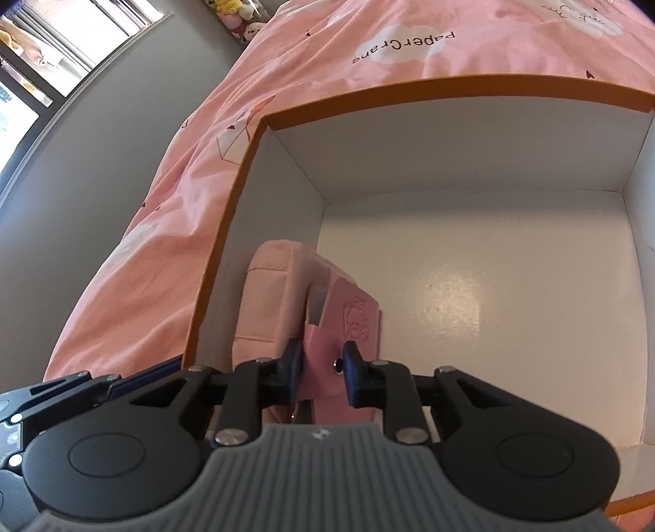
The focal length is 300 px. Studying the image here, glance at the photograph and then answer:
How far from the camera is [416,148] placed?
0.202m

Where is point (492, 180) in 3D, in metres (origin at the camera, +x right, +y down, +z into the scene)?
(0.135, -0.078, 0.211)

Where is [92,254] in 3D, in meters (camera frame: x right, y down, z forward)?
(-0.992, -0.098, 1.029)

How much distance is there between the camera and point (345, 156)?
0.225 meters

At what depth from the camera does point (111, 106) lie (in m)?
0.970

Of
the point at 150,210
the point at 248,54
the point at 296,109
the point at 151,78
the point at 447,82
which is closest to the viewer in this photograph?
the point at 447,82

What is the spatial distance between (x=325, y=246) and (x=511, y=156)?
0.573ft

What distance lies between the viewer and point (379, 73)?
1.123 feet

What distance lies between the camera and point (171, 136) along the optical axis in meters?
1.277

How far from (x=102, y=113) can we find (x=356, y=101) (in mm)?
1413

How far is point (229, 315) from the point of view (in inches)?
6.37

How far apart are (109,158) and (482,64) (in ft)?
4.575

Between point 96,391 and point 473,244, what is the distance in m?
0.263

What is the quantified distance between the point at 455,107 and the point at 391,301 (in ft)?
0.484

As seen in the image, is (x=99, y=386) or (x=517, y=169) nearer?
(x=99, y=386)

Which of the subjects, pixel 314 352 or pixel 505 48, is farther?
pixel 505 48

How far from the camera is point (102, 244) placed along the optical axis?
106.4cm

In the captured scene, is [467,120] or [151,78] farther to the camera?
[151,78]

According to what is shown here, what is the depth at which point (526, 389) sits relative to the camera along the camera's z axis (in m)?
0.165

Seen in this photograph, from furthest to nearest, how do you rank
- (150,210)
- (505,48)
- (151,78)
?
(151,78)
(150,210)
(505,48)

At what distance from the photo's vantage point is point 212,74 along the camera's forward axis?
1398 millimetres

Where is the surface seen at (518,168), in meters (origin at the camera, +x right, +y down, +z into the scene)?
(0.148, -0.083, 0.189)

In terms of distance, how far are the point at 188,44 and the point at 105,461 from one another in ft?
6.268
